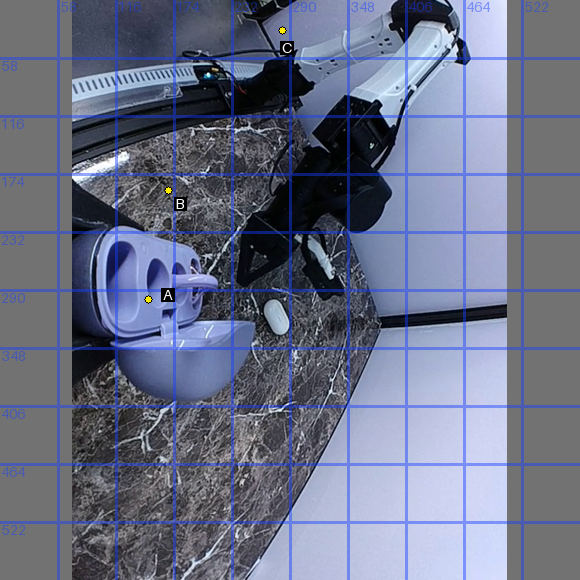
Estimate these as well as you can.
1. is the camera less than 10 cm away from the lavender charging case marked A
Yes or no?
Yes.
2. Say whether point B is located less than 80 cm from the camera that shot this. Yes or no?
Yes.
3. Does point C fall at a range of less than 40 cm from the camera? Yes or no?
No.
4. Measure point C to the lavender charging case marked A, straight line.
88.8 cm.
